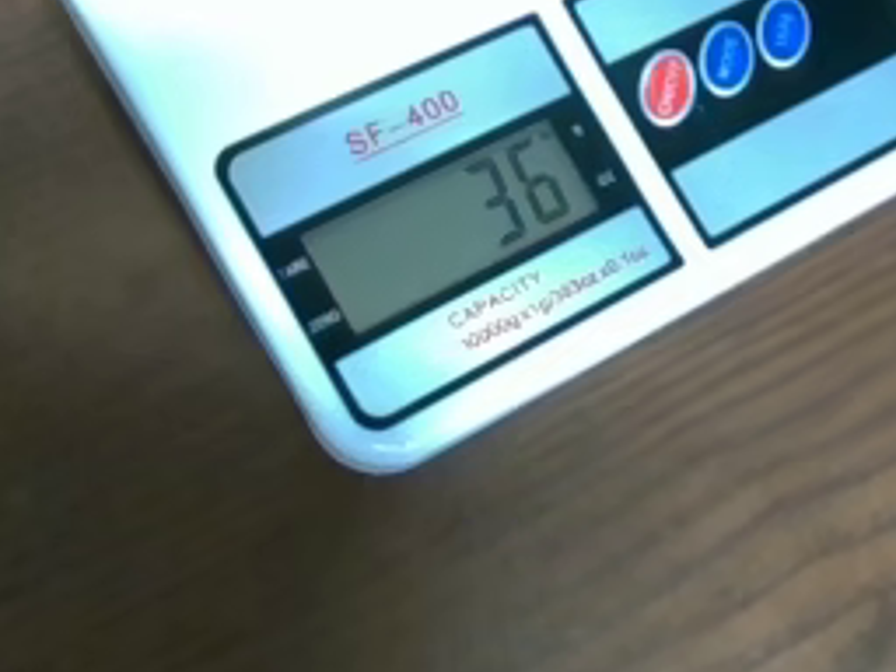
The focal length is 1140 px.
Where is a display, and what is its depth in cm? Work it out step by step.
Location: (505, 194)
Opposite edges: (327, 285), (572, 165)
Size in pixels = √((572 − 327)² + (285 − 165)²) = 273 px
True size ≈ 5.0 cm
Depth = focal length × true size / size in pixels = 1140 × 5.0 / 273 = 20.9 cm
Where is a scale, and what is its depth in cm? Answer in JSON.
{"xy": [523, 47], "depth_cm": 21.1}
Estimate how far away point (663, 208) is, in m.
0.212
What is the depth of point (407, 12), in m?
0.208
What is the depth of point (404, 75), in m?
0.205
